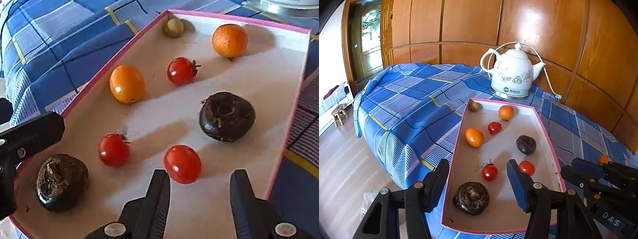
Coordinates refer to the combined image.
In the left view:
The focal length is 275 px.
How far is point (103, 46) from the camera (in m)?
0.336
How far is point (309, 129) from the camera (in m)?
0.222
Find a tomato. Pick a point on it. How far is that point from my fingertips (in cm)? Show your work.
Where the fingertips would meet: pixel (202, 179), depth ≈ 12.9 cm
Tomato: pixel (183, 163), depth ≈ 19.1 cm
Forward = object depth - fingertip depth = 19.1 - 12.9 = 6.2 cm
Right of the fingertips ≈ -1.3 cm
Down from the fingertips ≈ 0.6 cm
Distance = √(forward² + right² + down²) = √(6.2² + (-1.3)² + 0.6²) = 6.4 cm
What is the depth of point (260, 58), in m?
0.298
